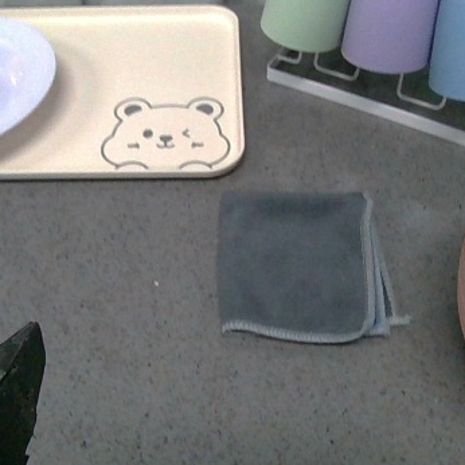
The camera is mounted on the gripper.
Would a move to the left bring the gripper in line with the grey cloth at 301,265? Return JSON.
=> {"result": false}
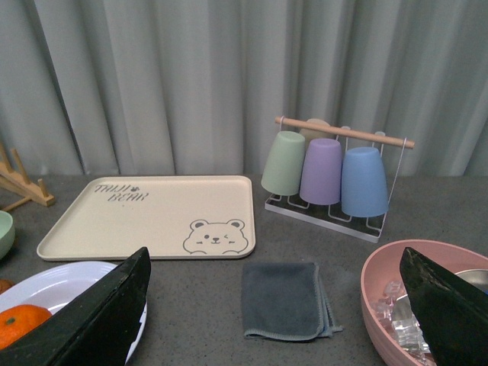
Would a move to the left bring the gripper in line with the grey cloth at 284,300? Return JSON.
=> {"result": false}
